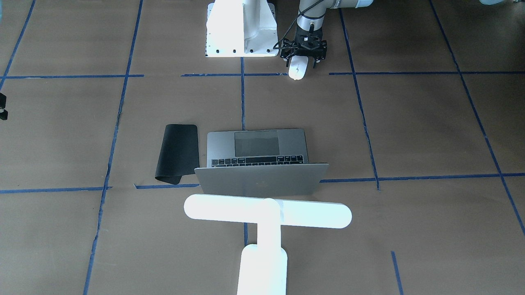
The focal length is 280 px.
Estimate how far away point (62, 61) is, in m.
0.984
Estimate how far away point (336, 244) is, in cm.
77.7
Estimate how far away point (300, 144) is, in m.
0.885
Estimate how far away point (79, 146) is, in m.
0.856
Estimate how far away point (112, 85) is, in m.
0.959
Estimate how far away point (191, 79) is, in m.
0.979
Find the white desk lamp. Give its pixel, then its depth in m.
(263, 267), 0.422 m
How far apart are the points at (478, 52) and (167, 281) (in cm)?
134.2
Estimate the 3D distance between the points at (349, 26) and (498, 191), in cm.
76.7
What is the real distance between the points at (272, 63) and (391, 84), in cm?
43.2
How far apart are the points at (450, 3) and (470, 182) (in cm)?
81.8
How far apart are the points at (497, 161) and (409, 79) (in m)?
0.383
